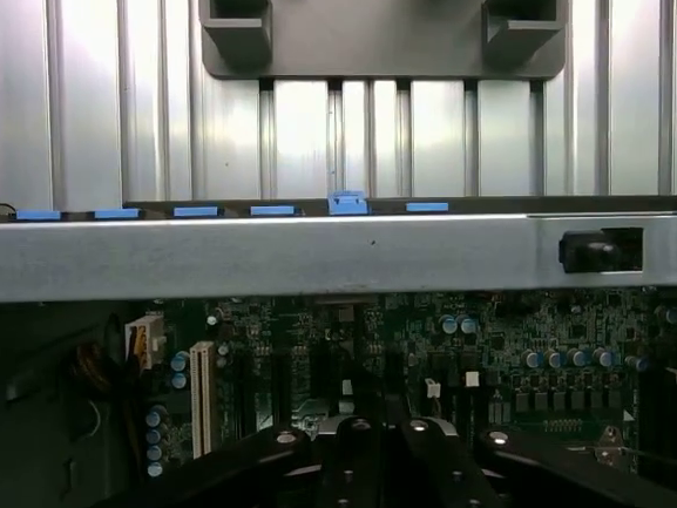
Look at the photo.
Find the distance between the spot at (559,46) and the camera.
The spot at (559,46) appears at a camera distance of 10.4 inches.

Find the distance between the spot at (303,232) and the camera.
The spot at (303,232) appears at a camera distance of 3.9 inches.

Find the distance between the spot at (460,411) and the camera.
The spot at (460,411) appears at a camera distance of 9.8 inches.

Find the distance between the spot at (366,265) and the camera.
The spot at (366,265) appears at a camera distance of 3.9 inches.

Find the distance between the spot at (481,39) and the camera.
The spot at (481,39) appears at a camera distance of 10.3 inches.

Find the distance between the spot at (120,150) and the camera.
The spot at (120,150) appears at a camera distance of 10.5 inches.

